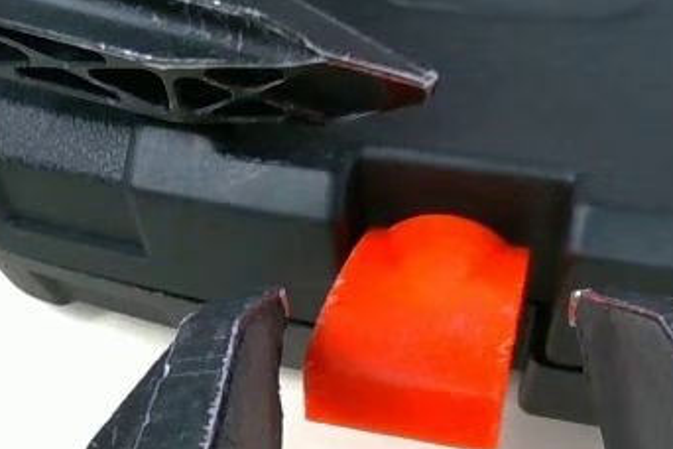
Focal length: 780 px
A grasp on the orange latch requires a jaw opening of about 3.0 cm.
